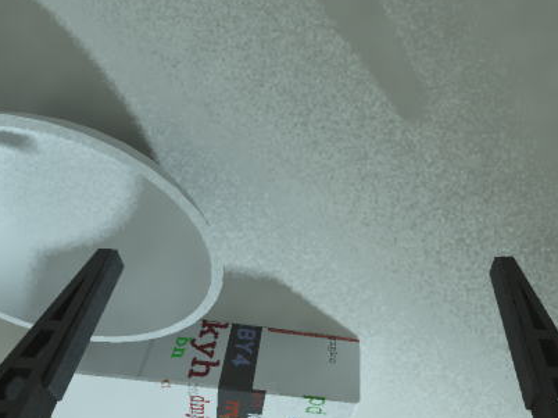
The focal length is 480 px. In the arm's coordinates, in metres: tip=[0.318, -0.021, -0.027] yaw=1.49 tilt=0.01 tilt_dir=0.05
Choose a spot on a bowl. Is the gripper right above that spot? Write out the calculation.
Bowl: at (88, 213)
Where the gripper would land: (311, 206)
Offset right in the image: about -0.062 m
Offset up in the image: about -0.001 m
Image right, in the arm's axes = (cos(yaw), sin(yaw)) = (cos(1.49), sin(1.49)) = (0.081, 0.997)
Image up, in the arm's axes = (-sin(yaw), cos(yaw)) = (-0.997, 0.081)
Move = offset right * image right + offset up * image up = -0.062 * (0.081, 0.997) + (-0.001) * (-0.997, 0.081) = (-0.004, -0.062) m
Target = tip + move = (0.318, -0.021) + (-0.004, -0.062) = (0.314, -0.083) m
Distance to move = sqrt((-0.004)^2 + (-0.062)^2) = 0.062 m
Lined up (within 0.02 m)? 0.062 >= 0.02, so no
